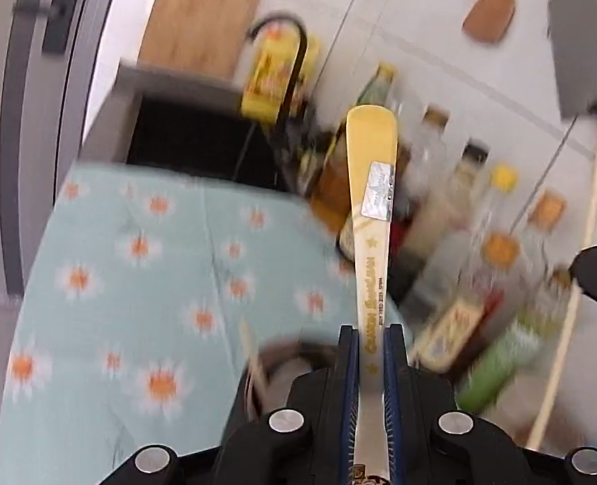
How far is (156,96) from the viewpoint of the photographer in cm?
97.1

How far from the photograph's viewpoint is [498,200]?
0.46 m

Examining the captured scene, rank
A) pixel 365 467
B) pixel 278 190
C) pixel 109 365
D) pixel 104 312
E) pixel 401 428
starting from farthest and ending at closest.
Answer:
pixel 278 190, pixel 104 312, pixel 109 365, pixel 365 467, pixel 401 428

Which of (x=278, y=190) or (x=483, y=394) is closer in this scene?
(x=483, y=394)

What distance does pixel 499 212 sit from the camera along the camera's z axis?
1.556 feet

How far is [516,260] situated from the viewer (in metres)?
0.41

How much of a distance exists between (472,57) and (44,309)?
663 millimetres

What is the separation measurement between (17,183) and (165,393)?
1.07m

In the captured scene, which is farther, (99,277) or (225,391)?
(99,277)

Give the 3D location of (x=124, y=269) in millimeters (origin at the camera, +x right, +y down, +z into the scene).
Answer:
(-205, 32, 477)

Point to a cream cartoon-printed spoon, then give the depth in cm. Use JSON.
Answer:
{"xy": [370, 212], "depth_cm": 12.6}

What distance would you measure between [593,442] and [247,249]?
0.49 meters

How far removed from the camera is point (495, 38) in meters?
0.53

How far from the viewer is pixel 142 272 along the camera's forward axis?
1.586 ft

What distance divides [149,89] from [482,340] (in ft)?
3.04

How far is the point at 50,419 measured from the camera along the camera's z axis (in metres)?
0.29

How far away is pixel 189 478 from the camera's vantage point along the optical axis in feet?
0.26

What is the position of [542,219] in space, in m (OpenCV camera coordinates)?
(0.254, -0.023, 0.401)

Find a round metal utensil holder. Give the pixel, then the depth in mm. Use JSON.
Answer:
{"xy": [278, 365], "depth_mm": 243}
